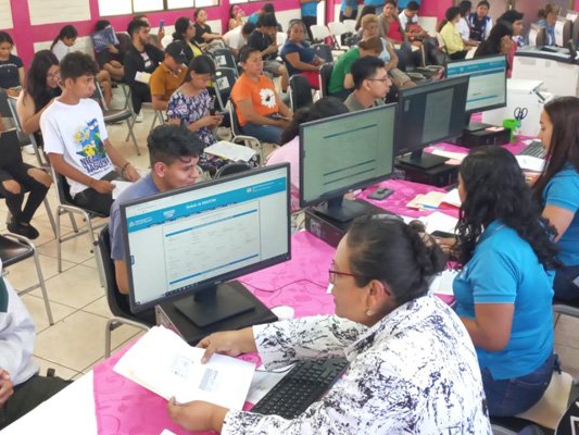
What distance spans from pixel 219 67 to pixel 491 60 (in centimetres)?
306

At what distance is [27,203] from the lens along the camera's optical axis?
4255 millimetres

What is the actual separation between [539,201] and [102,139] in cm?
257

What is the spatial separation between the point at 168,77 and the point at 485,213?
14.4 ft

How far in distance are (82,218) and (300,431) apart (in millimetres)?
3746

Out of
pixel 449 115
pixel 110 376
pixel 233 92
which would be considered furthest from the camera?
pixel 233 92

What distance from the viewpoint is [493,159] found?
203 centimetres

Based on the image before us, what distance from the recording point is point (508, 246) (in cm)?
187

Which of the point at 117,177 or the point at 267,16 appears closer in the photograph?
the point at 117,177

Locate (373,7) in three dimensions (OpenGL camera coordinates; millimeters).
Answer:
(1474, 3721, -11255)

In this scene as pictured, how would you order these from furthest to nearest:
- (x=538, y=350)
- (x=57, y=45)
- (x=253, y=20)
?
(x=253, y=20)
(x=57, y=45)
(x=538, y=350)

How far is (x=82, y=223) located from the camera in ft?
15.2

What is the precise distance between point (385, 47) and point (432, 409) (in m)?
5.93

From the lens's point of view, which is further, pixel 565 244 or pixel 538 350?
pixel 565 244

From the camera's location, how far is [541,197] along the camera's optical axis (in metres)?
2.61

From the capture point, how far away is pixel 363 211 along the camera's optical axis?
267 centimetres

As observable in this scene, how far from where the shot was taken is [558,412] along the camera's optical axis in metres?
1.99

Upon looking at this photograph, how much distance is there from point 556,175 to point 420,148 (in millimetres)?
921

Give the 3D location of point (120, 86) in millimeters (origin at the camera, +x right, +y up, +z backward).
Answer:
(-2162, 1669, -7953)

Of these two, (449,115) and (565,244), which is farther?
(449,115)

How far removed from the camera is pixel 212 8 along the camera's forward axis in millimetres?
10365

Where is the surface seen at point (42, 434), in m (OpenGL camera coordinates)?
(-0.57, -0.50, -1.43)

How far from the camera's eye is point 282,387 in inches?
64.1
